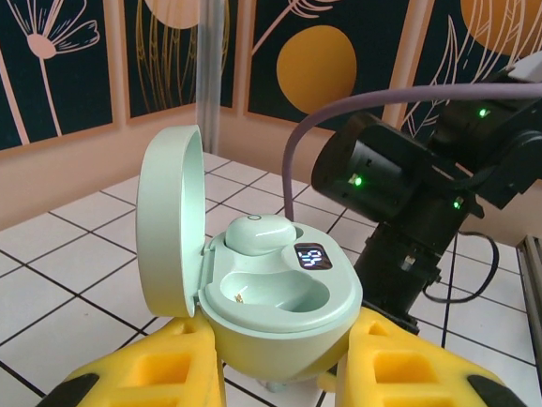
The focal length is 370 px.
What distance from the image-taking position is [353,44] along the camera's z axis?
72.0 centimetres

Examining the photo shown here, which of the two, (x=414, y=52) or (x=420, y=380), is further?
(x=414, y=52)

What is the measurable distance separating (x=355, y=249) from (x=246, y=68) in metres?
0.490

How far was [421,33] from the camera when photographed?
0.661 m

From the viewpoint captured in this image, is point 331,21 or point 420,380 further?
point 331,21

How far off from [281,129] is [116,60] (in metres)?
0.372

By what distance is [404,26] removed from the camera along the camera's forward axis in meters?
0.670

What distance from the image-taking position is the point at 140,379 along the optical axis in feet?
0.224

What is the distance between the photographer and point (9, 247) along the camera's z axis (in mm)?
504

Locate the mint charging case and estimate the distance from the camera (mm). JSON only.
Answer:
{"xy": [273, 296], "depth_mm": 92}

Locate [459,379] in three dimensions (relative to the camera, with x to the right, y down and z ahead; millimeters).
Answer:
(32, 30, 62)

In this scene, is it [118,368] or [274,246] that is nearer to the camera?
[118,368]

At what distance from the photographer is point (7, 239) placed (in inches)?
20.40

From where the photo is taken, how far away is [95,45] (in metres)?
0.598

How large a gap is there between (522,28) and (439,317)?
488 millimetres

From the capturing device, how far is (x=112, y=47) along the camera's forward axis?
2.061 ft

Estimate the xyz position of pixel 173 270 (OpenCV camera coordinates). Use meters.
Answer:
(-0.018, 0.012, 0.067)
